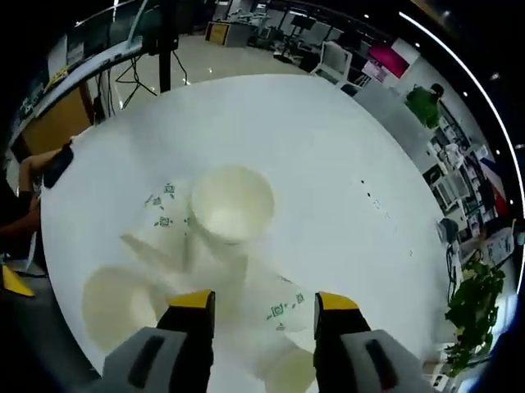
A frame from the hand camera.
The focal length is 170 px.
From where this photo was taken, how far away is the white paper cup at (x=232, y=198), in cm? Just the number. 14.7
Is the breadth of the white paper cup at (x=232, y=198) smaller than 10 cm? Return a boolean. true
